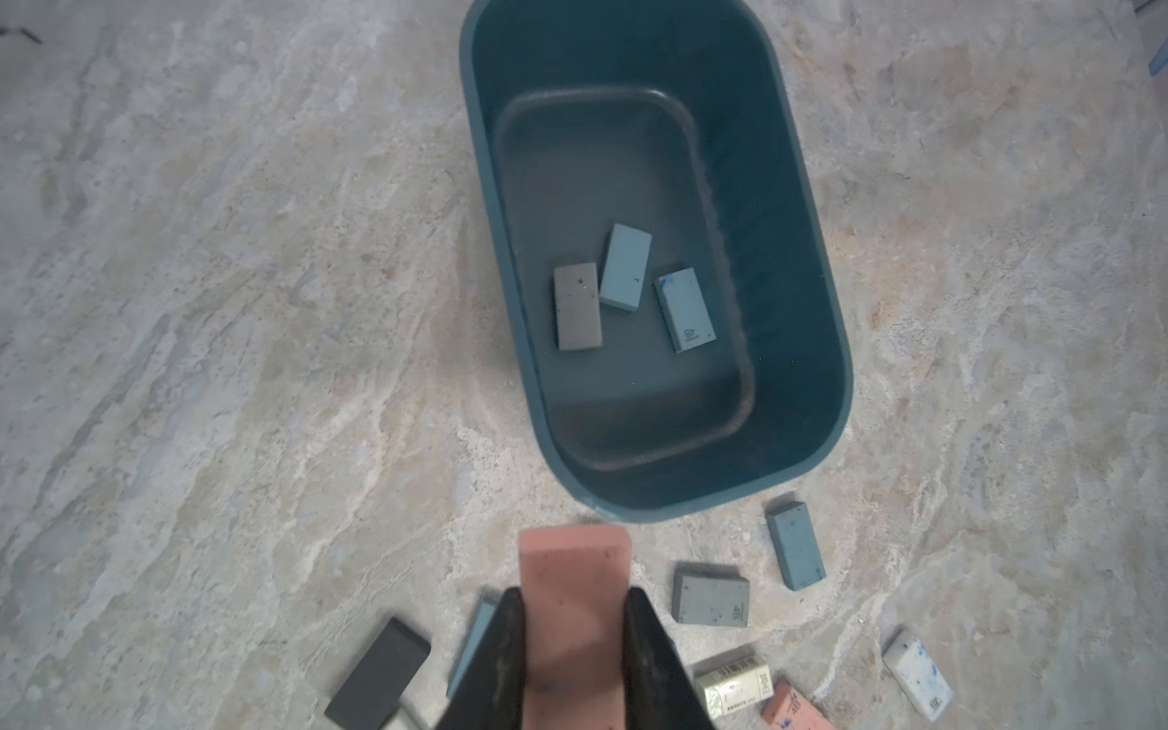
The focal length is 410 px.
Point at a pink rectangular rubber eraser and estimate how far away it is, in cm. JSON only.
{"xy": [570, 569], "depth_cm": 8.8}
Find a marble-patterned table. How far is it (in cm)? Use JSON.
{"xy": [252, 314], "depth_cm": 20.6}
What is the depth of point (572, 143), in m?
0.25
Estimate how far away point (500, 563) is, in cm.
22.0
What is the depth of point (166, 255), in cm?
20.1
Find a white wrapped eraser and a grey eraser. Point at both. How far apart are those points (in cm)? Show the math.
White wrapped eraser: at (733, 685), depth ≈ 22.9 cm
Grey eraser: at (710, 594), depth ≈ 23.4 cm
Offset in the image plane ≈ 4.7 cm
Depth offset = 23.4 - 22.9 = 0.5 cm
Straight-line distance = √(offset in the image plane² + depth offset²) = √(4.7² + 0.5²) = 4.7 cm
